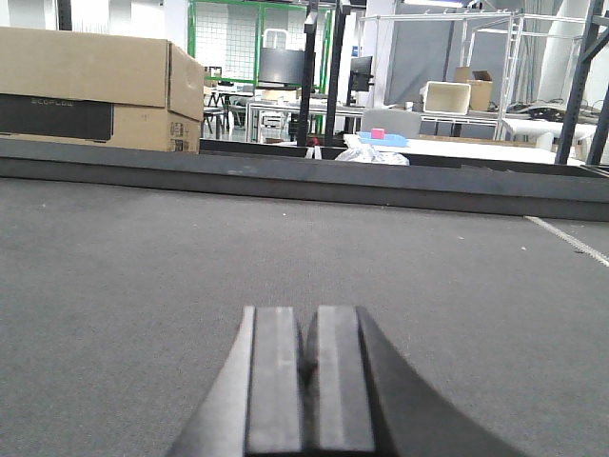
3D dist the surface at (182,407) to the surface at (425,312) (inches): 11.3
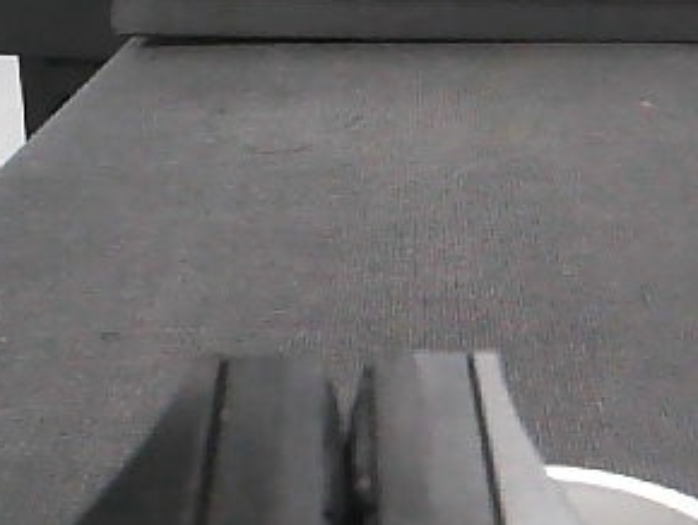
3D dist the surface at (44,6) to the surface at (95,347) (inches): 33.9
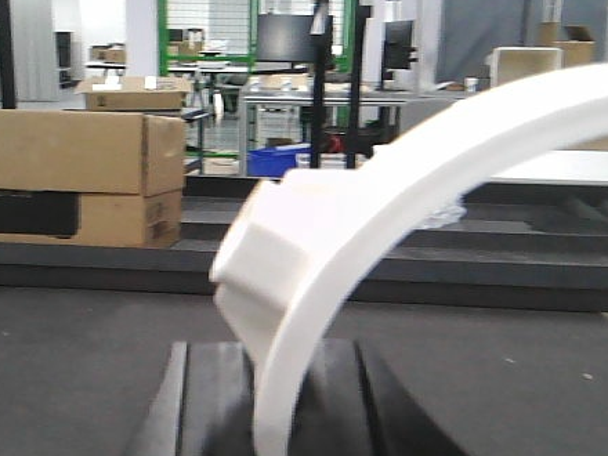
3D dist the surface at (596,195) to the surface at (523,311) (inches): 28.1
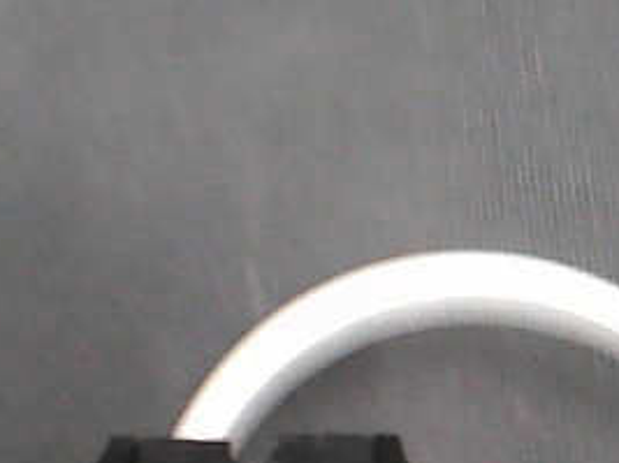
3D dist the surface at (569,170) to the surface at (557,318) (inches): 2.0
